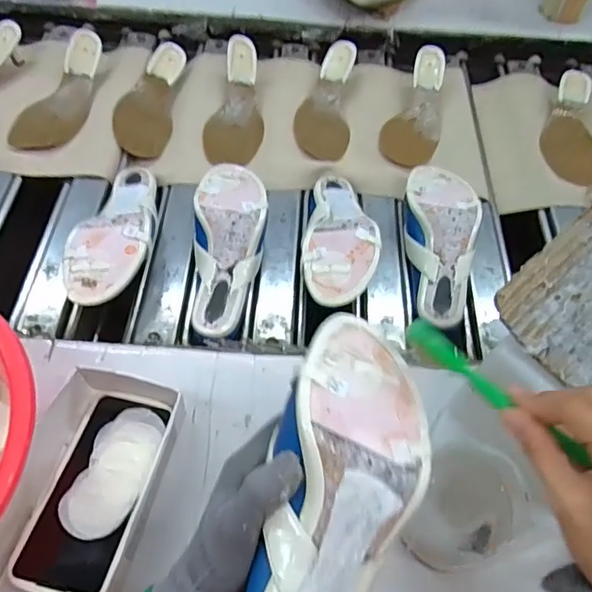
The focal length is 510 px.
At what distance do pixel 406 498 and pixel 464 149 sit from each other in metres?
0.625

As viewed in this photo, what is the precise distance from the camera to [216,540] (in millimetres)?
298

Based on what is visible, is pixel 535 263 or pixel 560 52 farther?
pixel 560 52

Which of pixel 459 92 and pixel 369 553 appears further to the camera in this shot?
pixel 459 92

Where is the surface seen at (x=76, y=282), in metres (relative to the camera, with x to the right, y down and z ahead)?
(-0.236, -0.014, 0.553)

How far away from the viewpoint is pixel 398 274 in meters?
0.649

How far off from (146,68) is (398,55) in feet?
1.427

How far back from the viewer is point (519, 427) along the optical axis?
30.1 centimetres

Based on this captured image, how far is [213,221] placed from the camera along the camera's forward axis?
0.599m

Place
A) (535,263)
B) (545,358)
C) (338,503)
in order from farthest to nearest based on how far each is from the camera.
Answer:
(535,263) > (545,358) > (338,503)

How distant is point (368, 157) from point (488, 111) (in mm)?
256

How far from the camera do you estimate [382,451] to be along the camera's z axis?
11.77 inches

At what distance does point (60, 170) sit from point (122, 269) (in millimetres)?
284

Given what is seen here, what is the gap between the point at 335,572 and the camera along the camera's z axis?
0.915 feet

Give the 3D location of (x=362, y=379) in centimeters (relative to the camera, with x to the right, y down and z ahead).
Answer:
(4.1, 5.2, 32.2)

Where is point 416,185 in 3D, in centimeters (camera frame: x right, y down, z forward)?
(15.5, -14.2, 66.1)

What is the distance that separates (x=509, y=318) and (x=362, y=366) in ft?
0.401

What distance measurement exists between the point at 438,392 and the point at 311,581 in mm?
244

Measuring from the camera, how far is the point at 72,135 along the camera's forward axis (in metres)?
0.763

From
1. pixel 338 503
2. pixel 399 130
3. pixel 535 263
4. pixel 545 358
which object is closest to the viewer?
pixel 338 503

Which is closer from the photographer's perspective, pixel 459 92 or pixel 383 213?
pixel 383 213

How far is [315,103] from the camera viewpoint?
807 mm

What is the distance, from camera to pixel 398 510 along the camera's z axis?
28.8 centimetres
